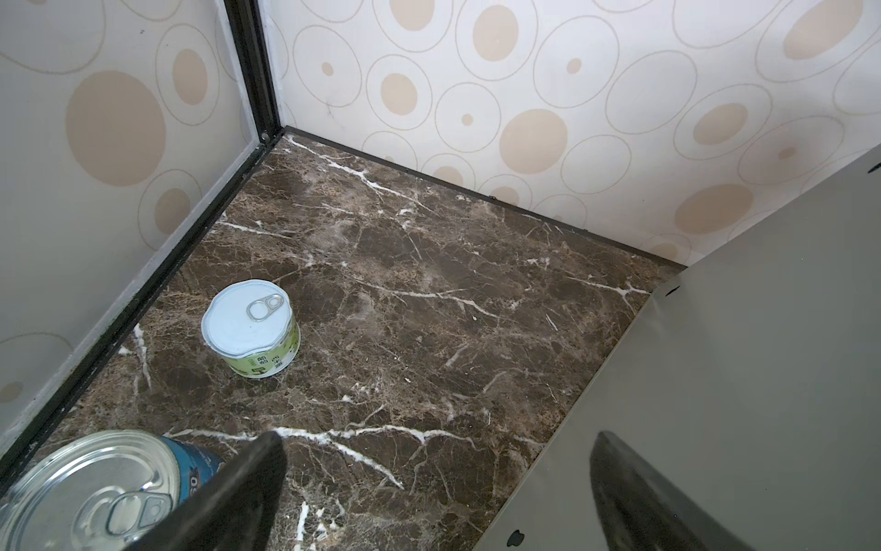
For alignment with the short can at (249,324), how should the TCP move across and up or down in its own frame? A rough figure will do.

Left 172 mm; down 80 mm.

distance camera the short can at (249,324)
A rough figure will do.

Approx. 289 mm.

